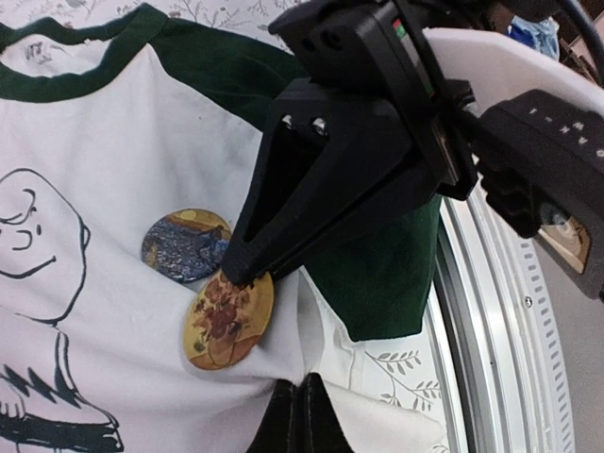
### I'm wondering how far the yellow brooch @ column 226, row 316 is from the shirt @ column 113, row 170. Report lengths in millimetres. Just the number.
109

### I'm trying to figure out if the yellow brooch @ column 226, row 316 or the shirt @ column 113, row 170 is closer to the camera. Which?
yellow brooch

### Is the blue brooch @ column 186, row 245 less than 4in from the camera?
No.

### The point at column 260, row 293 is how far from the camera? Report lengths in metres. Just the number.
0.105

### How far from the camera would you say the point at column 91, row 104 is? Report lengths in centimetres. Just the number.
16.7

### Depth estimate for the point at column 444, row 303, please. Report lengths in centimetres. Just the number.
20.9

